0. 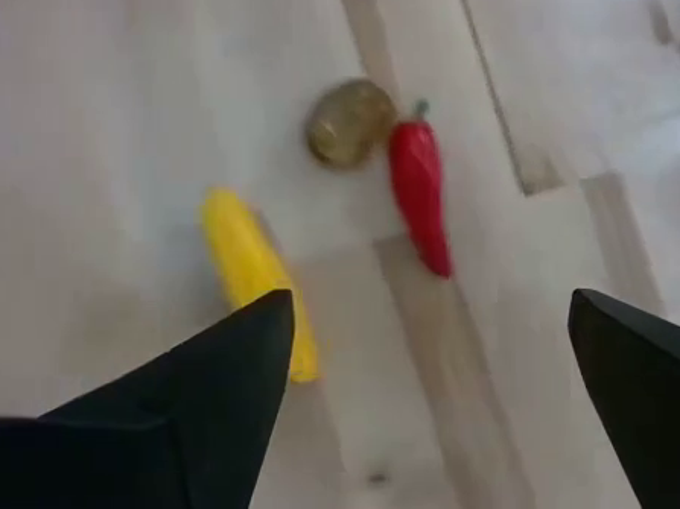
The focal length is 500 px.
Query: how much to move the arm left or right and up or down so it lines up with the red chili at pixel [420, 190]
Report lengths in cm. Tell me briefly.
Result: Jog 0.3 cm left and 1.2 cm up.
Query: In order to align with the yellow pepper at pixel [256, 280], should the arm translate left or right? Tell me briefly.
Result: I'm going with left.
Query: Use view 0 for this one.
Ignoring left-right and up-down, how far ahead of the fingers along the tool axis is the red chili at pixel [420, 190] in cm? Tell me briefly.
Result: I'd say 5.8 cm.
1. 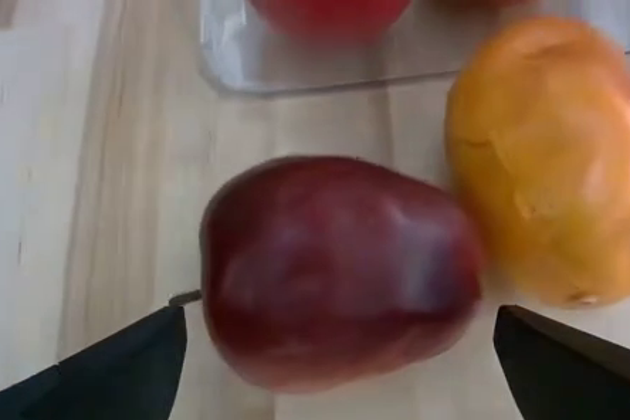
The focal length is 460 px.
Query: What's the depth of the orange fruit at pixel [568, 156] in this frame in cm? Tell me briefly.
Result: Close to 11.1 cm.
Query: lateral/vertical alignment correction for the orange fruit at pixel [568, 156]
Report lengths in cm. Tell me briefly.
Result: Jog 5.3 cm right and 3.8 cm up.
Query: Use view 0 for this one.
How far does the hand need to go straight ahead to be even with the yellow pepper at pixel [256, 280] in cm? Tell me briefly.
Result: Looks like 3.5 cm.
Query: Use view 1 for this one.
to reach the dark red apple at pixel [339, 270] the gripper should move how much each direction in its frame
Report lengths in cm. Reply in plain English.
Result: 0.3 cm left, 1.6 cm up and 0.1 cm back, relative to the hand.
